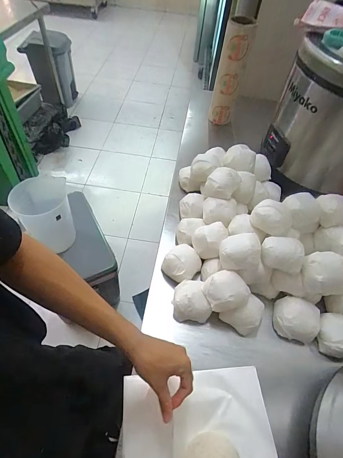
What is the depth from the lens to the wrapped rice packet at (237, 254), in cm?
57.3
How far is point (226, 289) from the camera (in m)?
0.532
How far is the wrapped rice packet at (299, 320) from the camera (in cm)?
57.6
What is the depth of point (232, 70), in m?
0.868
